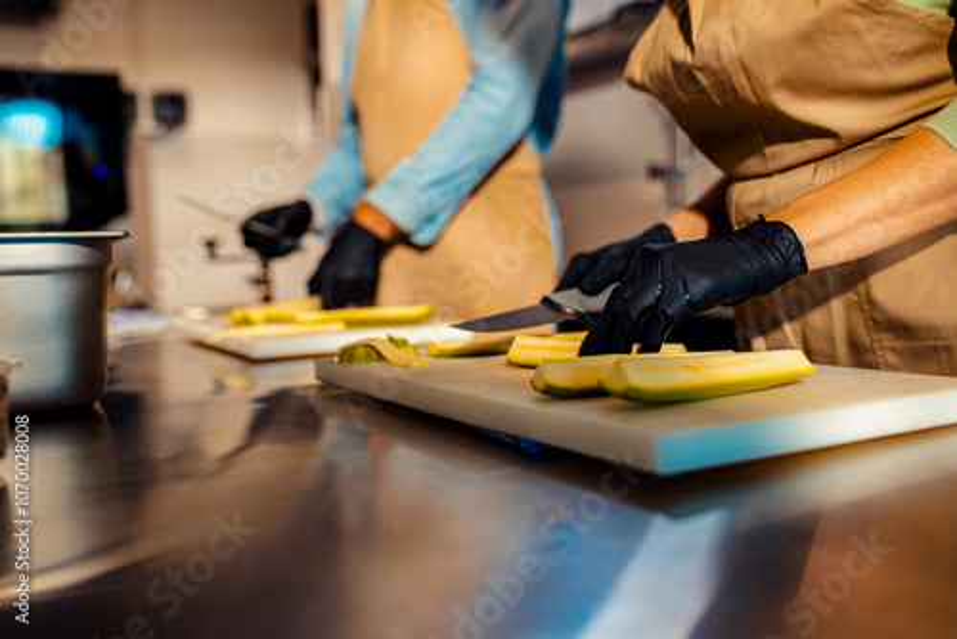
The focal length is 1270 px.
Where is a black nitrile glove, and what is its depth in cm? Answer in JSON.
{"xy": [693, 284], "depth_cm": 108.3}
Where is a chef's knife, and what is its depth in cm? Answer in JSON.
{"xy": [542, 312], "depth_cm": 131.1}
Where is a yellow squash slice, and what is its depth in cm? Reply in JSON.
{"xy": [703, 375], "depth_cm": 94.2}
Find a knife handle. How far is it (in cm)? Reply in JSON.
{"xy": [578, 301], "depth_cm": 131.7}
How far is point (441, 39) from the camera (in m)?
1.861
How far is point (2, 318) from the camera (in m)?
1.034
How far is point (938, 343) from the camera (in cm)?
117.9
